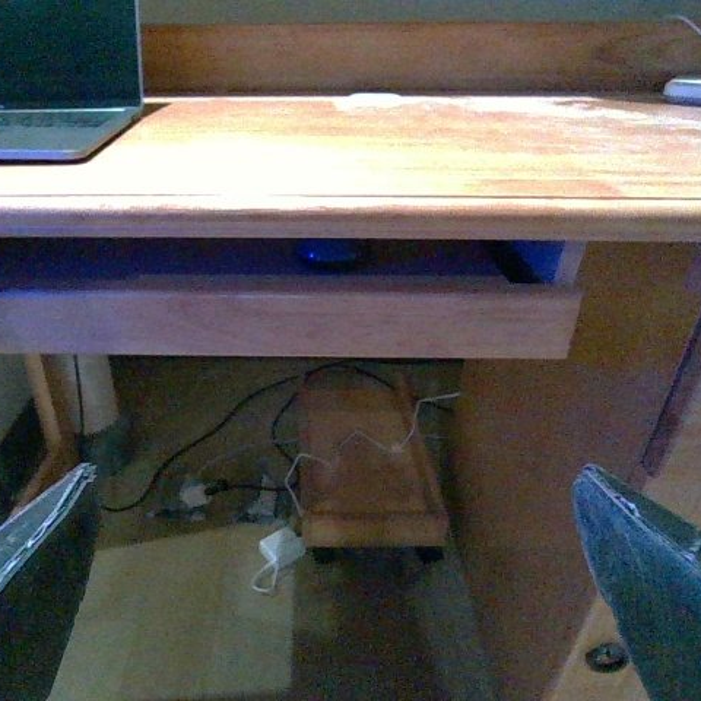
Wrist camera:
Need the left-right offset of the mouse at pixel (332,253) wrt the fingertips.
Seen from the wrist camera, the mouse at pixel (332,253) is offset from the fingertips by 0.9 inches to the right.

Is the gripper going to be short of the mouse at pixel (332,253) even after moving 8.4 inches in the direction it points? Return a boolean.
true

